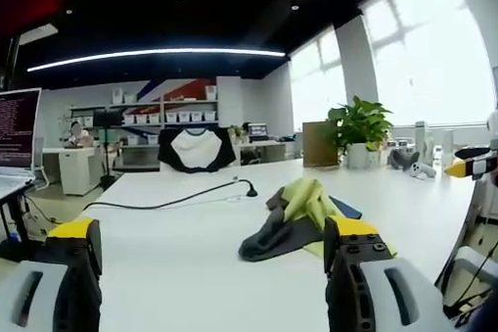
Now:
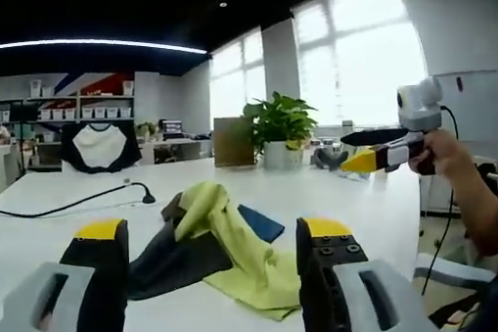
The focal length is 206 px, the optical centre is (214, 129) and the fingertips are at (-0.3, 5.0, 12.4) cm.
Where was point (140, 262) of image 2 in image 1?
[260, 235]
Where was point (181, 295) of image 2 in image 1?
[288, 258]
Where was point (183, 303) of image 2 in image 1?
[290, 263]
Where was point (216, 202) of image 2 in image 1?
[313, 192]
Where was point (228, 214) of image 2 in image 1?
[322, 202]
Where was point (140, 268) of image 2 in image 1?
[261, 239]
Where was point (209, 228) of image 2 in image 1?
[307, 213]
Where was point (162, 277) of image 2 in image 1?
[276, 245]
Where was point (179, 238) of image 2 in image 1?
[286, 219]
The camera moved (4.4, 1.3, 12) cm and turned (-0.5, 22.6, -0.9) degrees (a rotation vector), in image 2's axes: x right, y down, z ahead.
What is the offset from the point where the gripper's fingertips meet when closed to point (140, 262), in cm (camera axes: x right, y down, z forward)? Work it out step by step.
In image 1: (260, 235)
Lens distortion: too large to triangulate
Depth by eye ≈ 21.2 cm
Right of the camera ≈ -9.6 cm
Down from the camera ≈ 17.2 cm
Offset = (right, down, depth) - fingertips = (-9.6, 17.2, 21.2) - (-0.3, 5.0, 12.4) = (-9.3, 12.2, 8.8) cm
Between the fingers? no
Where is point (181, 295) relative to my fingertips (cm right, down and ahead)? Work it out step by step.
In image 1: (288, 258)
Lens distortion: too large to triangulate
Depth by eye ≈ 18.9 cm
Right of the camera ≈ -4.1 cm
Down from the camera ≈ 20.3 cm
Offset = (right, down, depth) - fingertips = (-4.1, 20.3, 18.9) - (-0.3, 5.0, 12.4) = (-3.8, 15.3, 6.5) cm
Between the fingers? no
